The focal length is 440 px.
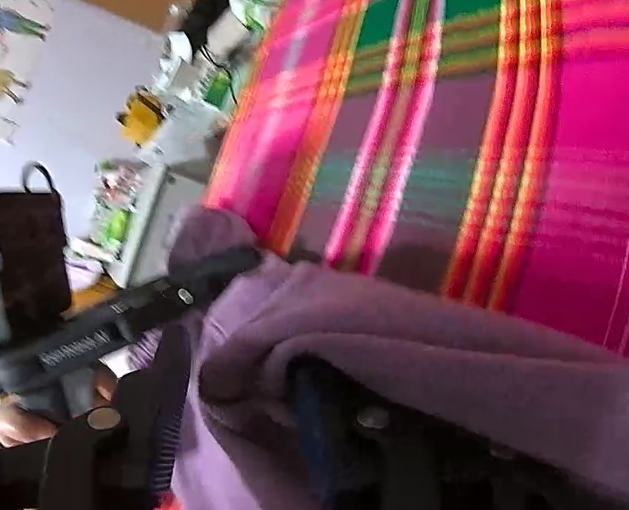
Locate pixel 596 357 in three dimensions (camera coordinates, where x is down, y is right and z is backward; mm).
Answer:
(24, 65, -82)

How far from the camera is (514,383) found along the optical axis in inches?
3.21

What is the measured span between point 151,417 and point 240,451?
58 millimetres

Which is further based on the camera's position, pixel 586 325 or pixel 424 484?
pixel 586 325

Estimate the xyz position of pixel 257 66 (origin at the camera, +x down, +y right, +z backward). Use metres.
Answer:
(-0.173, -0.048, -0.371)

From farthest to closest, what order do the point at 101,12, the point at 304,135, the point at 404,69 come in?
the point at 101,12 → the point at 304,135 → the point at 404,69

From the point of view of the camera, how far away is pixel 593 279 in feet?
0.325

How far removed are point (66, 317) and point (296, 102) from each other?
0.207m

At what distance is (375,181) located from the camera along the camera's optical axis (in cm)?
19.0

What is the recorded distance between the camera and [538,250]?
0.381ft

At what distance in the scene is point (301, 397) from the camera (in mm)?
92

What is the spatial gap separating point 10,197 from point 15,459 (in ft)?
0.578

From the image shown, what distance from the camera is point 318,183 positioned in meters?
0.232

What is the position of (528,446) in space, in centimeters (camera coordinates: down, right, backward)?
(3.9, 4.5, -7.6)

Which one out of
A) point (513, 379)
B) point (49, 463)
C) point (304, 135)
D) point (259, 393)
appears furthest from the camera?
point (304, 135)

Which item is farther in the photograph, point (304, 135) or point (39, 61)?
point (39, 61)

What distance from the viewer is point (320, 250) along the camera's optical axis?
212mm

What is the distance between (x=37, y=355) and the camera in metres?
0.169

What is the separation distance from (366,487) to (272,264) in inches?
6.05

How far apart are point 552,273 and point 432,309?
0.040 metres

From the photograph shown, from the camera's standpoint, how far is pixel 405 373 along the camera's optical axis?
93 millimetres

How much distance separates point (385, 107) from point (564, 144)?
0.101 metres

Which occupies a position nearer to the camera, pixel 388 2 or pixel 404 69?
pixel 404 69
